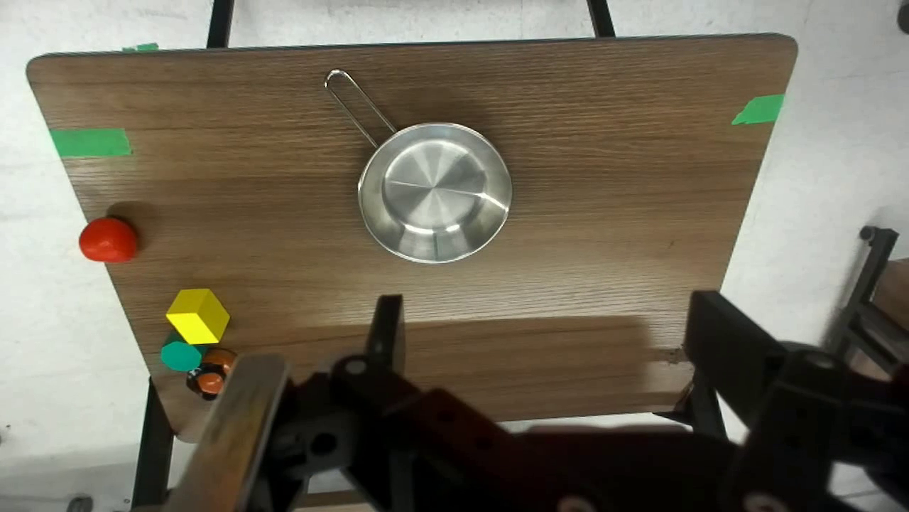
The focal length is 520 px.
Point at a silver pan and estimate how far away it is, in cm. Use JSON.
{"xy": [434, 189], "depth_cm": 47.5}
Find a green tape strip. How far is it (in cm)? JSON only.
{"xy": [80, 143], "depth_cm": 43.4}
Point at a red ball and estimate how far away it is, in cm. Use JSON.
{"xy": [109, 240], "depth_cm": 44.6}
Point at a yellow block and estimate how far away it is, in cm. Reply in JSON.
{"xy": [197, 313], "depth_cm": 48.2}
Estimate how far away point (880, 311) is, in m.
1.329
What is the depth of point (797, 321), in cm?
144.5
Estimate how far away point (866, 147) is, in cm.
119.5
